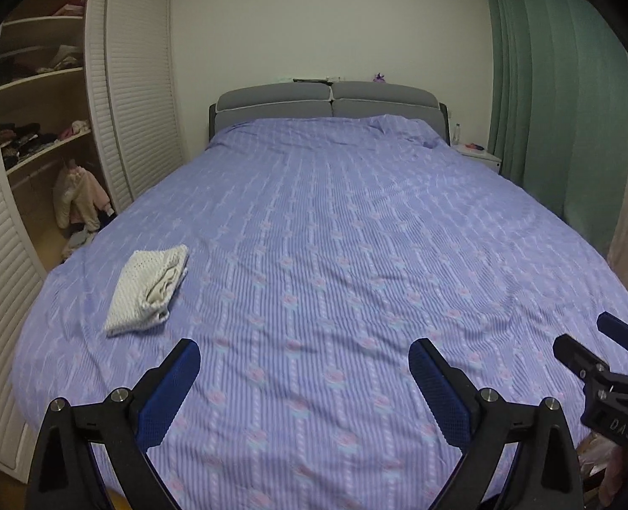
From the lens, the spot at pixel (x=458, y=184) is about 31.4 inches away.
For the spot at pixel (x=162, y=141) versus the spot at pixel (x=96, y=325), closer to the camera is the spot at pixel (x=96, y=325).
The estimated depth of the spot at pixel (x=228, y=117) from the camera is 68.7 inches.
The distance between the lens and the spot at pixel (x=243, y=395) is 11.4 inches.
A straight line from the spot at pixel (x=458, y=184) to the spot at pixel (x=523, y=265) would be 17.5 inches long.
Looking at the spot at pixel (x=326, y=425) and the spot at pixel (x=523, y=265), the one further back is the spot at pixel (x=523, y=265).
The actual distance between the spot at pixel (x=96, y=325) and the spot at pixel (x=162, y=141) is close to 78.6 inches.
